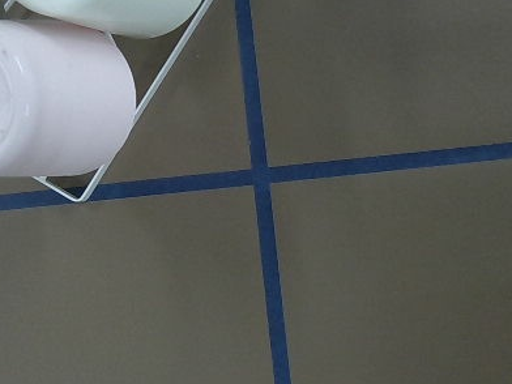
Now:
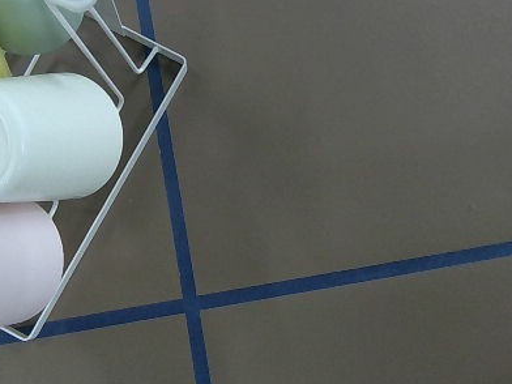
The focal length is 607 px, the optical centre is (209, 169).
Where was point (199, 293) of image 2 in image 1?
[270, 164]
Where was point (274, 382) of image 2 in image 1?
[347, 265]
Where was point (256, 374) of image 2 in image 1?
[328, 255]
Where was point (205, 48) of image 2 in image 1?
out of view
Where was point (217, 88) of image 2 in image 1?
out of view
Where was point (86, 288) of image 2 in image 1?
[144, 150]
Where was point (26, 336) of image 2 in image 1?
[77, 197]
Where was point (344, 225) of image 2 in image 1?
[440, 99]
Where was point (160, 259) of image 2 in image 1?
[228, 123]
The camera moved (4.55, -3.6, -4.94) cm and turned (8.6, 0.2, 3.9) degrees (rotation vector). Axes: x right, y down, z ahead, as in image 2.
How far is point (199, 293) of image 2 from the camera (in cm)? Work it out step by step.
Match in image 1: (270, 164)
Lens distortion: small
With the camera's turn undone = (270, 164) rotated by (-8.6, -0.2, -3.9) degrees = (271, 251)
Parallax in x = 271 - 199 = 72 px
Pixels from centre = 271 - 209 = 62 px
Depth = (focal length · move right - pixels from centre · move ahead) / parallax = (607 · 4.55 - 62 · (-4.94)) / 72 = (2761.85 - (-306.28)) / 72 = 3068.13 / 72 = 42.6 cm
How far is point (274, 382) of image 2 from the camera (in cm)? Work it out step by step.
Match in image 1: (347, 265)
Lens distortion: small
With the camera's turn undone = (347, 265) rotated by (-8.6, -0.2, -3.9) degrees = (359, 351)
Parallax in x = 359 - 274 = 85 px
Pixels from centre = 359 - 209 = 150 px
Depth = (focal length · move right - pixels from centre · move ahead) / parallax = (607 · 4.55 - 150 · (-4.94)) / 85 = (2761.85 - (-741)) / 85 = 3502.85 / 85 = 41.2 cm
